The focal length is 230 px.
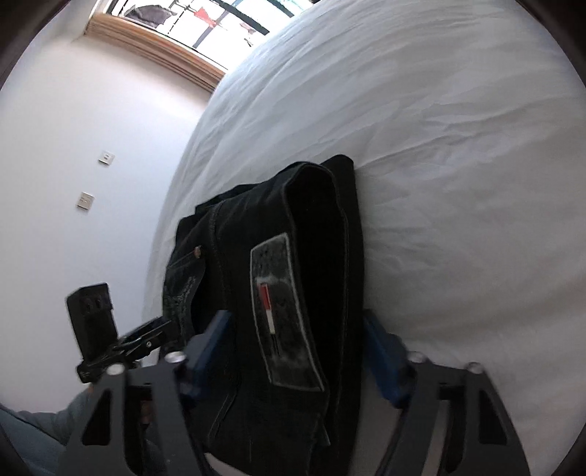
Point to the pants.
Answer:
(314, 227)

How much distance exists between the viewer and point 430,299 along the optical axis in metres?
0.09

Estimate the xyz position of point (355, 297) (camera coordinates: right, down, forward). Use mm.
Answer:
(32, 23, 114)

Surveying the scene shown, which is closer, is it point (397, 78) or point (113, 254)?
point (397, 78)

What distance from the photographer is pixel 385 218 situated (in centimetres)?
12.3

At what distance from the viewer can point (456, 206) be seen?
0.312 ft

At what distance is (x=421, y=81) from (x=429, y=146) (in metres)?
0.08

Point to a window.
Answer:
(219,22)

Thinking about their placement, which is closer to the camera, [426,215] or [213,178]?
[426,215]

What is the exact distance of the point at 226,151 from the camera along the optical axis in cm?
33.8

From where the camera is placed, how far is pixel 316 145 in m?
0.18

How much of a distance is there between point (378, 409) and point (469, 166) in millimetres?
141

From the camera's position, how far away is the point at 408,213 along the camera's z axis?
0.11 metres

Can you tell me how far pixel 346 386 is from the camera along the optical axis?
100 millimetres

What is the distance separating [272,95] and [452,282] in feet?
1.18

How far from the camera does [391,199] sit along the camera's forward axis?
0.12 metres

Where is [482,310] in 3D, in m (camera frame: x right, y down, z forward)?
(0.085, 0.026, 0.074)

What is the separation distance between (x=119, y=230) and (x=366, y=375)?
138.5 centimetres

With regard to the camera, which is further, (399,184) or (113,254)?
(113,254)
